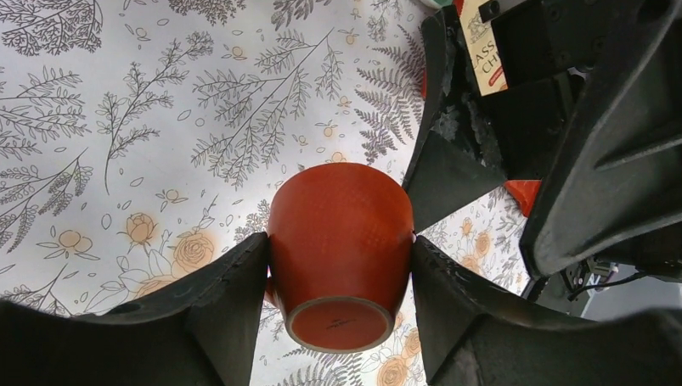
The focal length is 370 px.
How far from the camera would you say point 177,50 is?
0.252 m from the camera.

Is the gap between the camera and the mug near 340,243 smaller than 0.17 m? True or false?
True.

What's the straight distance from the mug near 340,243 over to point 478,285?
roughly 0.049 m

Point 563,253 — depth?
That's 0.106 m.

